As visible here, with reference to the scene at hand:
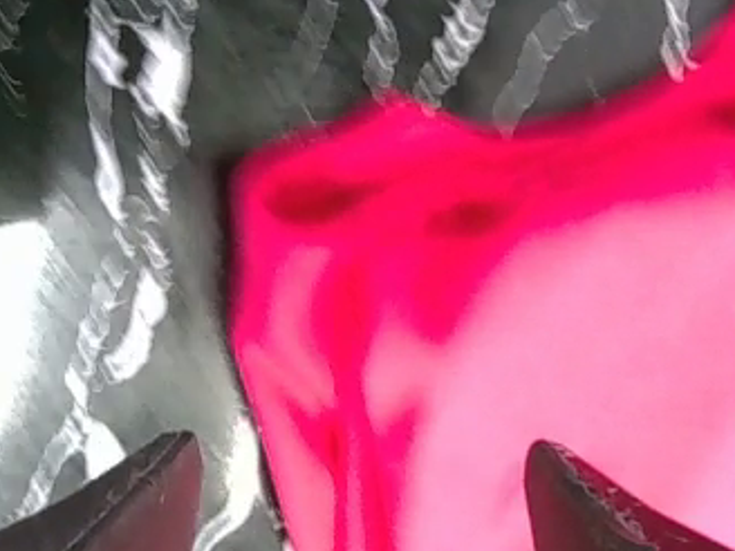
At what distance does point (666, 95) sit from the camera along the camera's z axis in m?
0.260

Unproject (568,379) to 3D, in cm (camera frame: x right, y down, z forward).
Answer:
(5.5, 2.9, 23.9)

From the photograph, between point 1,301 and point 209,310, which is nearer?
point 1,301

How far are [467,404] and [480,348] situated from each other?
0.016m

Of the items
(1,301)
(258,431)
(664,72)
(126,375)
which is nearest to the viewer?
(1,301)

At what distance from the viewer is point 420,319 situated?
200 mm

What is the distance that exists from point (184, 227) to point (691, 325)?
0.492 ft

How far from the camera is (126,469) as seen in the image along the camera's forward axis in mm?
121

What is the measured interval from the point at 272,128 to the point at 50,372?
77mm

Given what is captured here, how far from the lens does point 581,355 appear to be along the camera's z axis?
0.238m

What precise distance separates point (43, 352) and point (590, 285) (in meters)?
0.136

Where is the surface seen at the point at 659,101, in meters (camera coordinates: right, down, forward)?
(0.085, -0.050, 0.258)

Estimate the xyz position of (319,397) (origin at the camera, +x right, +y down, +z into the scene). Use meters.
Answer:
(-0.012, 0.032, 0.223)

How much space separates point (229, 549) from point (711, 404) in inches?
6.30

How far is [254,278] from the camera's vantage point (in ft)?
0.688

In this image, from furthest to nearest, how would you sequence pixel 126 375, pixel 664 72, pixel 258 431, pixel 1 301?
pixel 664 72, pixel 258 431, pixel 126 375, pixel 1 301

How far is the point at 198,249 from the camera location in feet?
0.688

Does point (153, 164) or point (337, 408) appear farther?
point (337, 408)

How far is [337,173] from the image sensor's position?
8.31 inches

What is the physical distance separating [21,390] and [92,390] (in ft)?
0.055

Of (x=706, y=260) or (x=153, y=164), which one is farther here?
(x=706, y=260)

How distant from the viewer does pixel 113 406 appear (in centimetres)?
21.4

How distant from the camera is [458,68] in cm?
22.7
